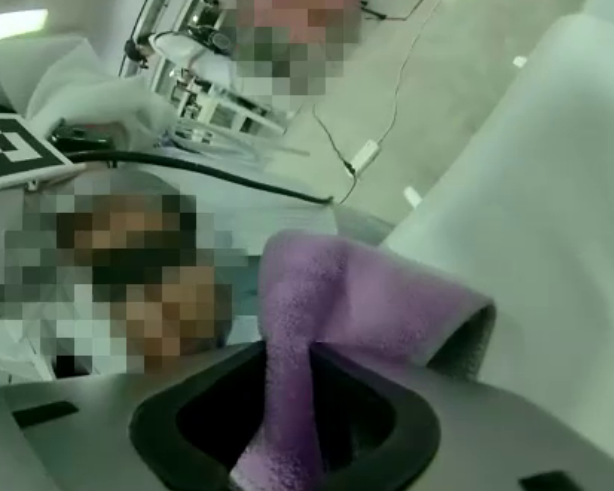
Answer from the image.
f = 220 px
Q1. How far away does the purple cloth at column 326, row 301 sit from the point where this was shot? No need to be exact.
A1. 11 cm.

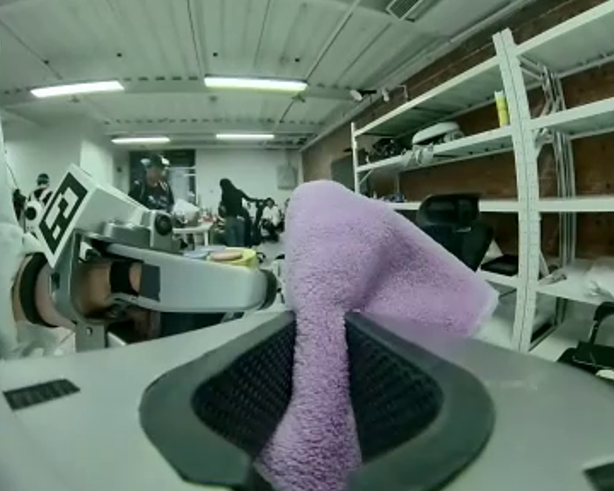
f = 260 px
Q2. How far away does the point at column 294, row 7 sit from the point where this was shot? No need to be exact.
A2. 176 cm.

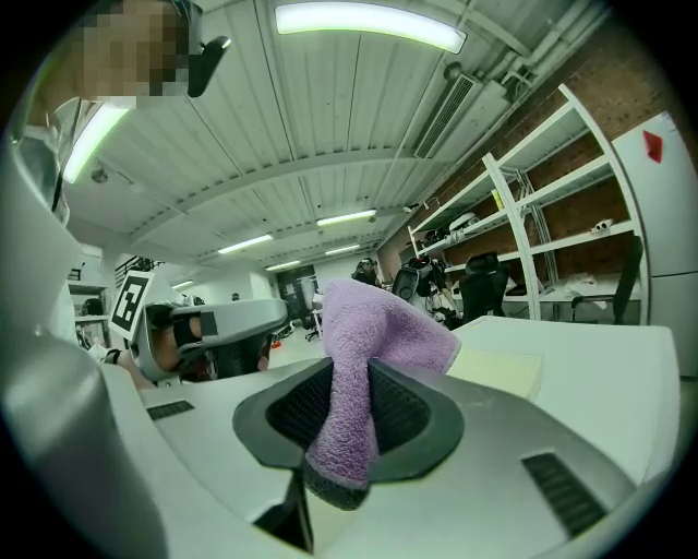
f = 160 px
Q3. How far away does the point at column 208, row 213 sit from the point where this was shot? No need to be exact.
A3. 228 cm.

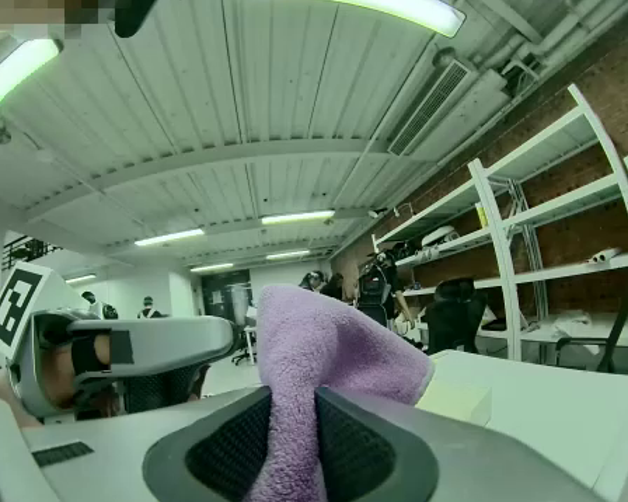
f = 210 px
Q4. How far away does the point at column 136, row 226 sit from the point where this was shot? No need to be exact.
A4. 318 cm.

